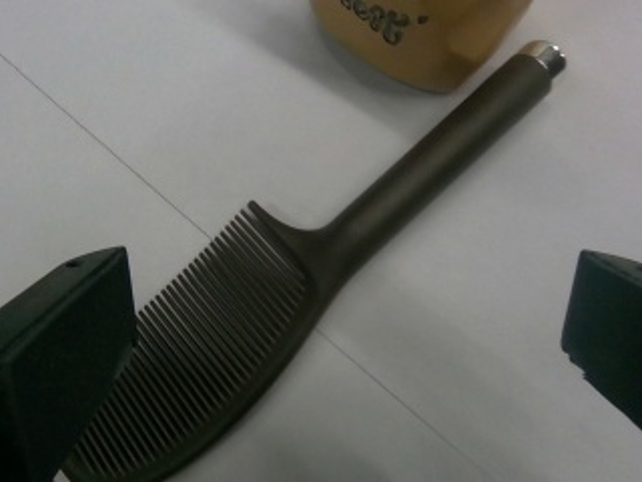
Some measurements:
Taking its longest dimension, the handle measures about 0.11 metres.
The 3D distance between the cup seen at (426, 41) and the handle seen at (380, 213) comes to 0.06 metres.
